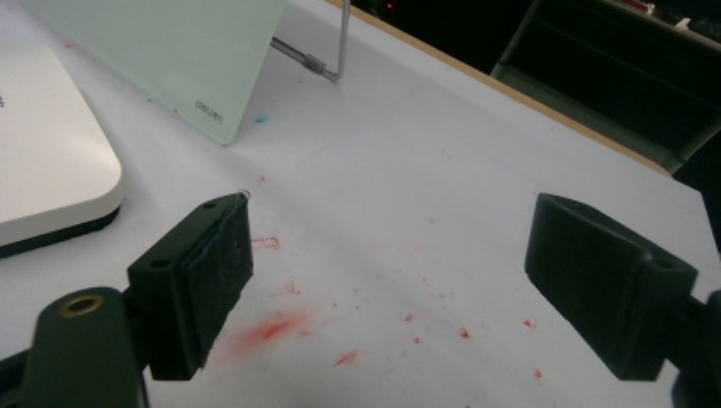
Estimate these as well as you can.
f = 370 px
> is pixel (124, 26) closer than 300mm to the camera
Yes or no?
yes
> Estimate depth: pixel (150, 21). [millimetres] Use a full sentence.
Pixel (150, 21) sits 221mm from the camera.
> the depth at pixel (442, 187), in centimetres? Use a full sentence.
The camera is separated from pixel (442, 187) by 25.1cm.
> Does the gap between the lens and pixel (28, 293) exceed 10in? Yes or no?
no
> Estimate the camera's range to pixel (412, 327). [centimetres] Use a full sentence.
From the lens, pixel (412, 327) is about 16.6cm away.
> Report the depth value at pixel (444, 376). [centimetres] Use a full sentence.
Seen from the camera, pixel (444, 376) lies at a depth of 15.4cm.
